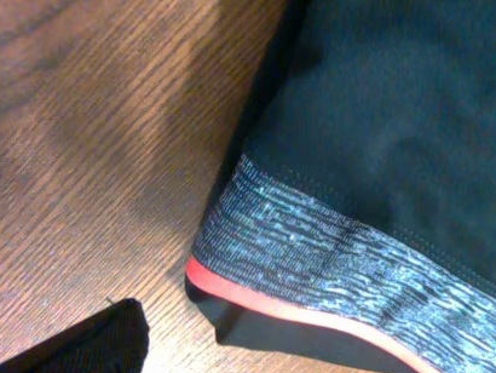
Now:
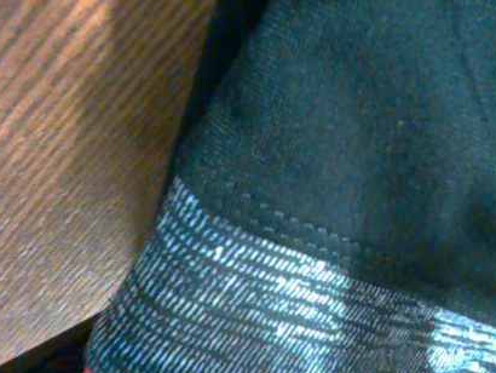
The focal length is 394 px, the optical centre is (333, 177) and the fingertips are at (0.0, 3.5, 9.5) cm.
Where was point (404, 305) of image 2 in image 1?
[361, 229]
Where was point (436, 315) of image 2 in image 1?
[382, 239]
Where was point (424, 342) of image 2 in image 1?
[376, 255]
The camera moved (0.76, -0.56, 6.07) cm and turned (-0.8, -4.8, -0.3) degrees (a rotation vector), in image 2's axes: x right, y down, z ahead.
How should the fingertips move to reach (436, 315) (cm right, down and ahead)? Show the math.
Match in image 1: (382, 239)
Lens distortion: small
Corrected for the turn = (382, 239) rotated by (0.8, 4.8, 0.3) degrees = (415, 235)
Parallax in y = 235 − 315 = -80 px
Pixels from centre = 235 − 177 = 58 px
Depth = (focal length × move down − pixels from centre × move ahead) / parallax = (394 × (-0.56) − 58 × 6.07) / (-80) = (-220.64 − 352.06) / (-80) = -572.7 / (-80) = 7.2 cm
Right of the camera = (x − centre x) × depth / focal length = (436 − 333) × 7.2 / 394 = 1.9 cm
Down from the camera = (y − centre y) × depth / focal length = (315 − 177) × 7.2 / 394 = 2.5 cm
Offset = (right, down, depth) − fingertips = (1.9, 2.5, 7.2) − (0.0, 3.5, 9.5) = (1.9, -1.0, -2.3) cm
Between the fingers? no
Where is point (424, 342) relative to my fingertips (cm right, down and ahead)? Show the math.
Match in image 1: (376, 255)
Lens distortion: small
Corrected for the turn = (376, 255) rotated by (0.8, 4.8, 0.3) degrees = (409, 251)
Parallax in y = 251 − 342 = -91 px
Pixels from centre = 251 − 177 = 74 px
Depth = (focal length × move down − pixels from centre × move ahead) / parallax = (394 × (-0.56) − 74 × 6.07) / (-91) = (-220.64 − 449.18) / (-91) = -669.82 / (-91) = 7.4 cm
Right of the camera = (x − centre x) × depth / focal length = (424 − 333) × 7.4 / 394 = 1.7 cm
Down from the camera = (y − centre y) × depth / focal length = (342 − 177) × 7.4 / 394 = 3.1 cm
Offset = (right, down, depth) − fingertips = (1.7, 3.1, 7.4) − (0.0, 3.5, 9.5) = (1.7, -0.4, -2.1) cm
Between the fingers? maybe
